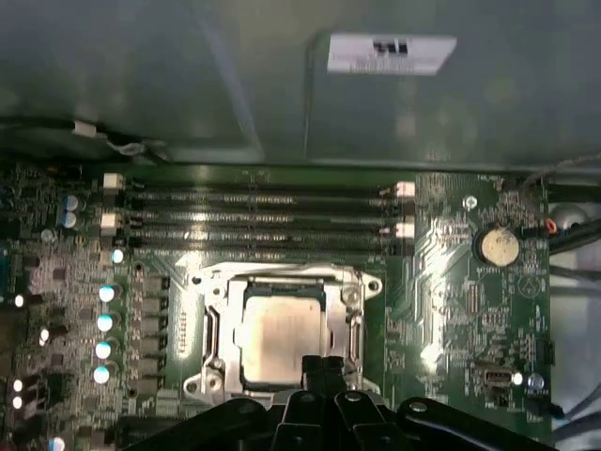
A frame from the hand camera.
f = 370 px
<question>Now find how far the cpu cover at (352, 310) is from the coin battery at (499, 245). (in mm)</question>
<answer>85</answer>
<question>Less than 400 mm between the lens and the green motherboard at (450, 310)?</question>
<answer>yes</answer>
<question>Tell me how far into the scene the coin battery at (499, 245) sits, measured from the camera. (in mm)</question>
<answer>195</answer>
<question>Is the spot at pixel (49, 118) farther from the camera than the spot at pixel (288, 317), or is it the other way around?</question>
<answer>spot at pixel (288, 317)</answer>
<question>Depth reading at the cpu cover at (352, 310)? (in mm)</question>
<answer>193</answer>
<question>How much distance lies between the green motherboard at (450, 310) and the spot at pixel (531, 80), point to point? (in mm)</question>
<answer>128</answer>
